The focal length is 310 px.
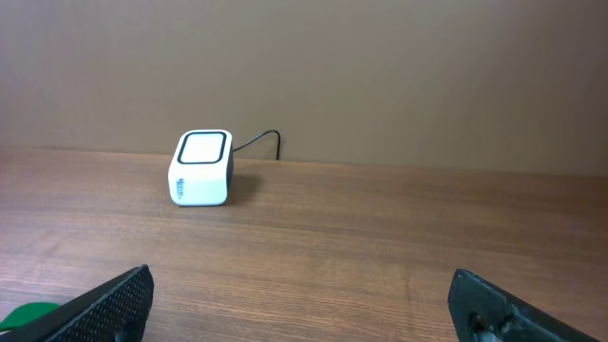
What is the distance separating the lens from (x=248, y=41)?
555mm

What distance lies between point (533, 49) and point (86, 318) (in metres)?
0.651

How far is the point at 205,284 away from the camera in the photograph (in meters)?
0.338

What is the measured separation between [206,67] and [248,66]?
0.082 m

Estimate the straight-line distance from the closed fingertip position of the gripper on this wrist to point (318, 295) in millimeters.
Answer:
250

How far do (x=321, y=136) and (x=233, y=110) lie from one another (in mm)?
185

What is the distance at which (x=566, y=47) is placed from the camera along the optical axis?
1.619ft

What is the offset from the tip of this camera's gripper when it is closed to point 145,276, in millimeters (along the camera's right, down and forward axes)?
(-46, -3, -4)

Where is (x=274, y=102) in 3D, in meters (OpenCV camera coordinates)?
(-0.052, -0.132, 0.599)

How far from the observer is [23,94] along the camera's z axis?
667 millimetres

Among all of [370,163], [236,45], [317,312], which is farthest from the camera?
[370,163]

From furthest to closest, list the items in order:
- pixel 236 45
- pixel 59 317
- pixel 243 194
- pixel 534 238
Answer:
pixel 236 45 > pixel 243 194 > pixel 534 238 > pixel 59 317

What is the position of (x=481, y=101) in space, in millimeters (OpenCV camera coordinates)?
(322, -123, 546)

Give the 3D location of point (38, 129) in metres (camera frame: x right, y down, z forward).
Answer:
(-0.604, -0.093, 0.702)

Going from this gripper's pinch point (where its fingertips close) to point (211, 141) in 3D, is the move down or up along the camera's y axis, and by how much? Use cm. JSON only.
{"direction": "up", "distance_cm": 8.4}

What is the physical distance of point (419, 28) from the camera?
20.03 inches

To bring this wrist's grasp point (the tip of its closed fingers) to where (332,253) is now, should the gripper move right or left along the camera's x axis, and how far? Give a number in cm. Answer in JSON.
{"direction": "right", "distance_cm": 4.0}

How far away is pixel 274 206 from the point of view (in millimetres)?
486

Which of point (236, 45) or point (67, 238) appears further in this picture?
point (236, 45)

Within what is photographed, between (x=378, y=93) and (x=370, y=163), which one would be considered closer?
(x=378, y=93)

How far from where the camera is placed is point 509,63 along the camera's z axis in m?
0.513

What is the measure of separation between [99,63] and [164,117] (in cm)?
16.0

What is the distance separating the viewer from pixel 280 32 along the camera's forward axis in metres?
0.541

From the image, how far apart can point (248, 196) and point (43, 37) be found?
52.8cm

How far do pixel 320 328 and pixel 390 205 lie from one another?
0.250 metres

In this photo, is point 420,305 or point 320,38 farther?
point 320,38

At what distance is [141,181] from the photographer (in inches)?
22.18
